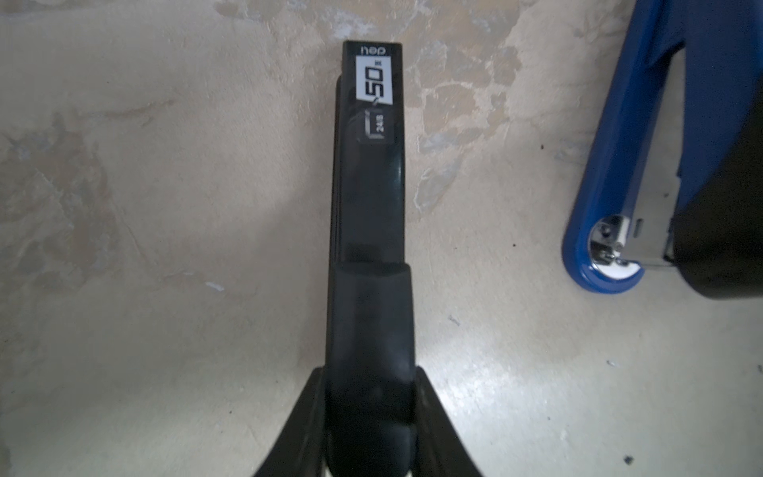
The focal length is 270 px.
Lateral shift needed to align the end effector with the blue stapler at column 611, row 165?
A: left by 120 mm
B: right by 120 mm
B
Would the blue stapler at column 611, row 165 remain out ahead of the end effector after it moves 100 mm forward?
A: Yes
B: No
B
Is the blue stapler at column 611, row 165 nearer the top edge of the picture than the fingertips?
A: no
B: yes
B
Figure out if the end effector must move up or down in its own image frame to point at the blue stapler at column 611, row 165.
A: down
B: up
B
